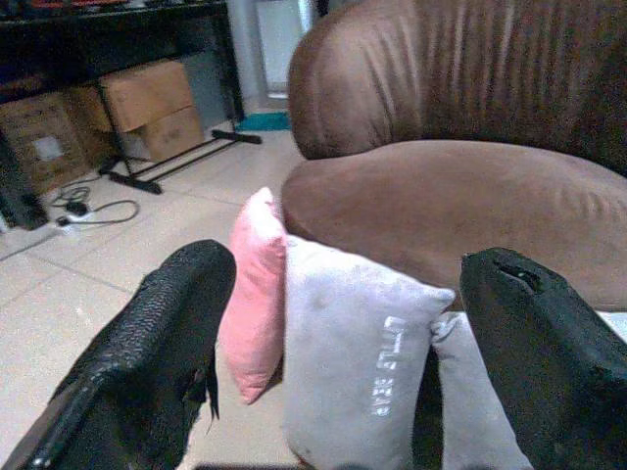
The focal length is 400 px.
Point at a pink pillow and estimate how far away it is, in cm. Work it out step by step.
Position in the image: (251, 333)
Endpoints: (246, 402), (263, 188)
Size in the image = sqrt((263 - 246)**2 + (402 - 188)**2) = 215 px
Real size ~ 45.8 cm
Distance = focal length * real size / size in the image = 400 * 45.8 / 215 = 85.2 cm
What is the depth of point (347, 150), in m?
0.916
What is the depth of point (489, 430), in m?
0.485
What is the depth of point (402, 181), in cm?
70.7
